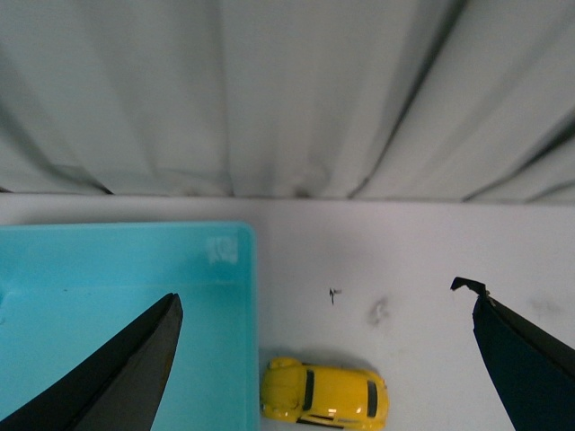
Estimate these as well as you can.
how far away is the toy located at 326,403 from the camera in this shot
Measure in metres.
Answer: roughly 0.265 metres
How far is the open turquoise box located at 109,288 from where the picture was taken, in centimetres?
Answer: roughly 33.4 centimetres
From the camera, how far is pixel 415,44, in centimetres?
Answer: roughly 21.8 centimetres
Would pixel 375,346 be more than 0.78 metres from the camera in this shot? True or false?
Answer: false
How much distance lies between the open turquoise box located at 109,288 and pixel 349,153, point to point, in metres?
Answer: roughly 0.253 metres
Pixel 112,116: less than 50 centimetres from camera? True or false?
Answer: true
